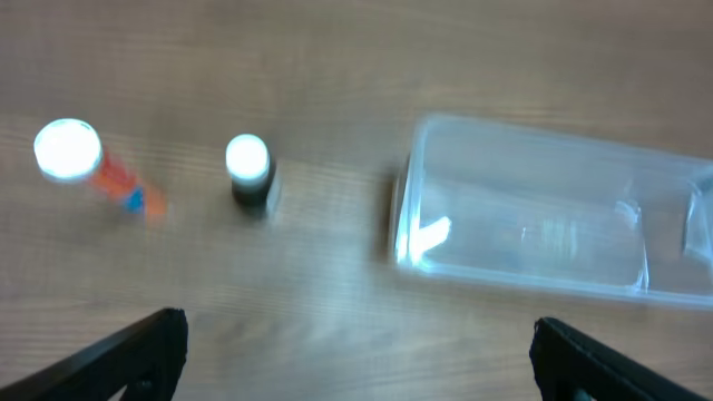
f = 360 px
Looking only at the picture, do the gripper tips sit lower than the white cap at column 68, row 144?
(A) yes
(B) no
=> A
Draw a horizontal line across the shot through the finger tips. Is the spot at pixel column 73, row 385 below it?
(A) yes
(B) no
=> A
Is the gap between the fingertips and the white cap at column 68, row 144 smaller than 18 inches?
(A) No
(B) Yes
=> B
